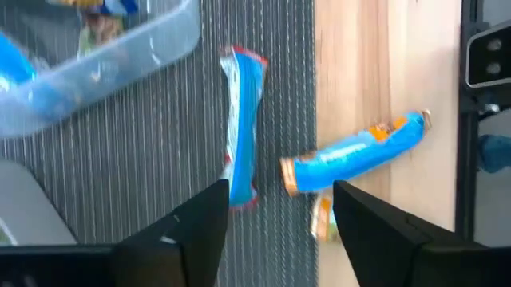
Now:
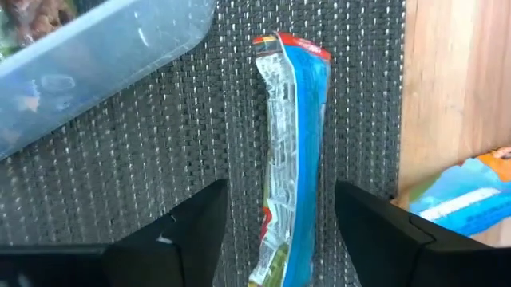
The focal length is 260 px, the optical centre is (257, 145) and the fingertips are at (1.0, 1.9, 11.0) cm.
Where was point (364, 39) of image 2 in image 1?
[289, 54]
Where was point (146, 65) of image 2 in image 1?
[159, 63]
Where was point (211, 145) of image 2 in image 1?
[194, 116]
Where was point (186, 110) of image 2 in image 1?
[180, 93]
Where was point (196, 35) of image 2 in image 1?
[188, 47]
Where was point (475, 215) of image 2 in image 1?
[363, 161]
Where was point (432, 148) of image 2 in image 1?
[337, 122]
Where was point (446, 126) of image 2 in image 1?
[346, 109]
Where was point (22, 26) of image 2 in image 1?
[97, 37]
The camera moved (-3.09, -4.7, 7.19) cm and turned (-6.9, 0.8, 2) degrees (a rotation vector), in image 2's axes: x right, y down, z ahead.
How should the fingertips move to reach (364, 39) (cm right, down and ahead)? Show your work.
Same point in image 1: (289, 54)
Lens distortion: small
Corrected for the turn = (289, 54) rotated by (6.9, -0.8, -2) degrees = (283, 16)
Disparity in x = 283 - 364 = -81 px
Pixels from centre = 283 - 257 = 26 px
Depth = (focal length * move right - pixels from centre * move ahead) / disparity = (260 * (-3.09) - 26 * 7.19) / (-81) = (-803.4 - 186.94) / (-81) = -990.34 / (-81) = 12.2 cm
Right of the camera = (x - centre x) * depth / focal length = (364 - 257) * 12.2 / 260 = 5.0 cm
Down from the camera = (y - centre y) * depth / focal length = (39 - 145) * 12.2 / 260 = -5.0 cm
Offset = (right, down, depth) - fingertips = (5.0, -5.0, 12.2) - (1.0, 1.9, 11.0) = (4.0, -6.9, 1.2) cm
Would closing now pinch that exact spot? no
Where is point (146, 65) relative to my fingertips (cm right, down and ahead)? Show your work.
Same point in image 1: (159, 63)
Lens distortion: small
Corrected for the turn = (159, 63) rotated by (6.9, -0.8, -2) degrees = (147, 30)
Disparity in y = 30 - 65 = -35 px
Pixels from centre = 30 - 145 = -115 px
Depth = (focal length * move down - pixels from centre * move ahead) / disparity = (260 * (-4.7) - (-115) * 7.19) / (-35) = (-1222 - (-826.85)) / (-35) = -395.15 / (-35) = 11.3 cm
Right of the camera = (x - centre x) * depth / focal length = (146 - 257) * 11.3 / 260 = -4.8 cm
Down from the camera = (y - centre y) * depth / focal length = (65 - 145) * 11.3 / 260 = -3.5 cm
Offset = (right, down, depth) - fingertips = (-4.8, -3.5, 11.3) - (1.0, 1.9, 11.0) = (-5.8, -5.4, 0.3) cm
Would closing now pinch that exact spot? no
